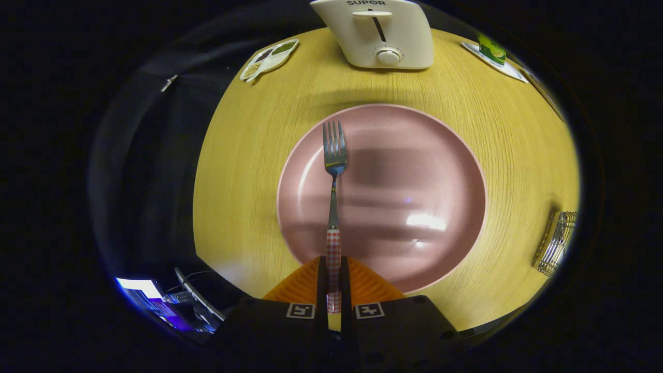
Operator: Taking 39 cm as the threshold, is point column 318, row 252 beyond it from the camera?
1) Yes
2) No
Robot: 2) No
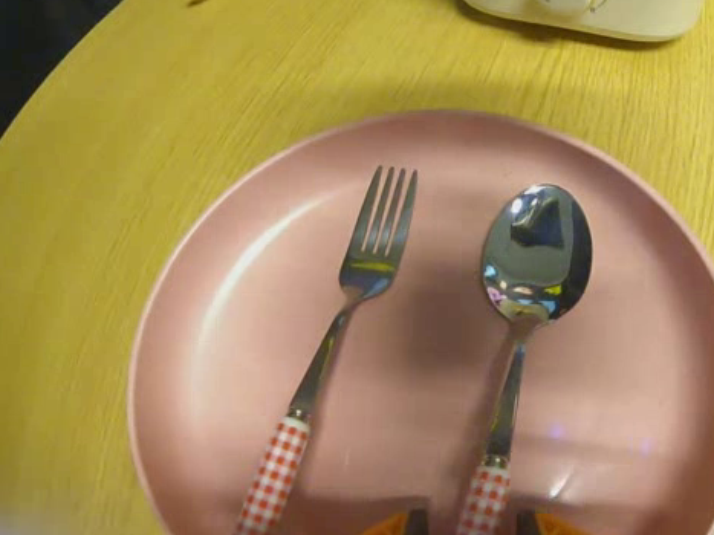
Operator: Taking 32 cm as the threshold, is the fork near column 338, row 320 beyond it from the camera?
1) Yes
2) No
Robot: 2) No
